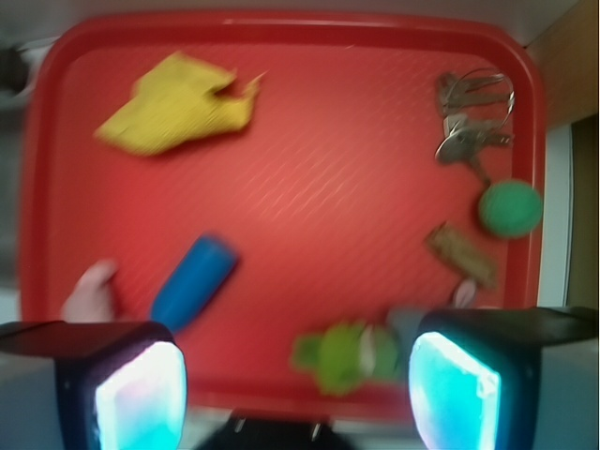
From where this photo was taken, how far away is the spot at pixel (157, 156), in inches?
=> 9.7
Report the depth value at the spot at pixel (361, 169). Use inches.
=> 9.5
How far is the spot at pixel (174, 21) from where the picture was taken, in inches?
=> 9.2
How far is the spot at pixel (255, 283) from where the picture was taken, in inches?
=> 9.7
The spot at pixel (368, 241) — depth, in inches?
=> 9.5
Distance of the spot at pixel (225, 127) from the lens, in inches?
=> 9.3
How far is the spot at pixel (157, 156) away from the spot at pixel (225, 127), in inches?
=> 2.4
